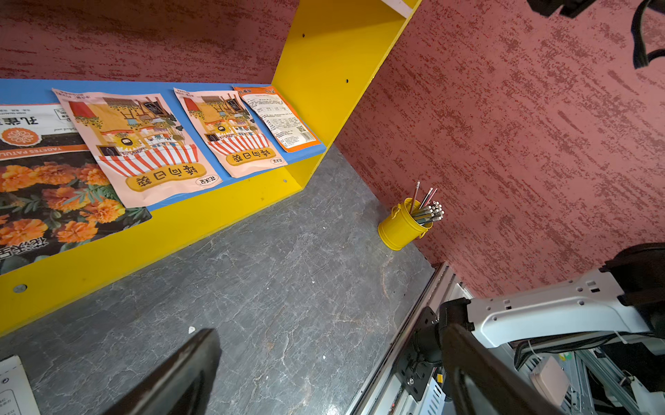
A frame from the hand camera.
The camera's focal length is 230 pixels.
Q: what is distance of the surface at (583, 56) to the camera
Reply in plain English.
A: The range from the camera to the surface at (583, 56) is 46.8 centimeters.
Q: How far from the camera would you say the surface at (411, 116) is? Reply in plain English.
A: The range from the camera to the surface at (411, 116) is 70.0 centimeters.
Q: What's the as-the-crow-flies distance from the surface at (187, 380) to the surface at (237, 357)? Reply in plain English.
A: The 3D distance between the surface at (187, 380) and the surface at (237, 357) comes to 31.9 centimeters.
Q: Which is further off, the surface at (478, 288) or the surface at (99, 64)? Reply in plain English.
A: Comparing the surface at (99, 64) and the surface at (478, 288), the more distant object is the surface at (478, 288).
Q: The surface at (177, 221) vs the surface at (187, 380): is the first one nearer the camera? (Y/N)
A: N
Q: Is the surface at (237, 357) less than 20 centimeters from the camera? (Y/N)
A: N
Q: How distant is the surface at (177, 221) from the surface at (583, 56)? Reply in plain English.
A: Measured point to point, the surface at (583, 56) and the surface at (177, 221) are 83.0 centimeters apart.
